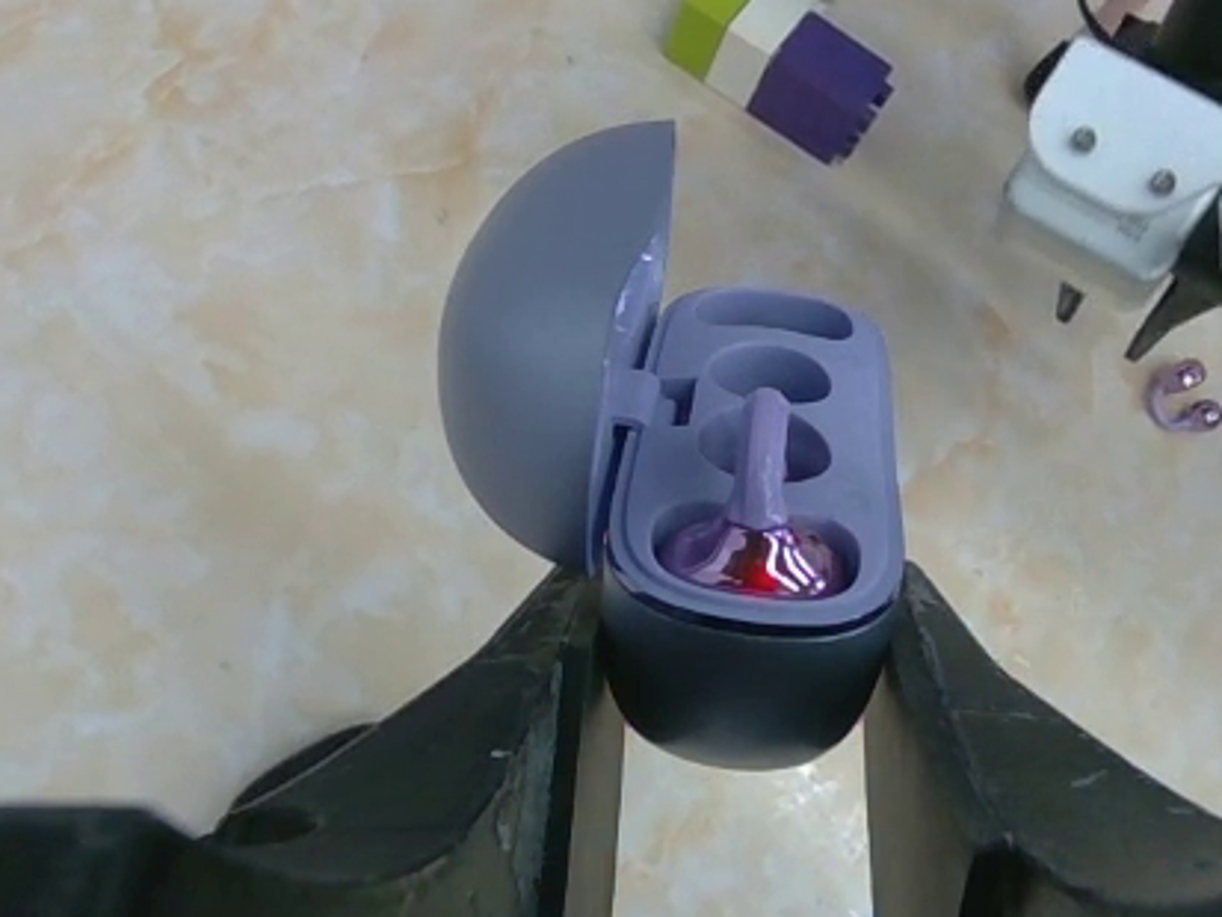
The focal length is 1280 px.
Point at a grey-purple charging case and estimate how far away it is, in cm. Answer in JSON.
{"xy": [593, 383], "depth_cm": 10.6}
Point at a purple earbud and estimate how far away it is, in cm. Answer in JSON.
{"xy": [1193, 418], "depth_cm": 48.9}
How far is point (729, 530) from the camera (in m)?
0.111
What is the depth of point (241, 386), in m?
0.386
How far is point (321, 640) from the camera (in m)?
0.362
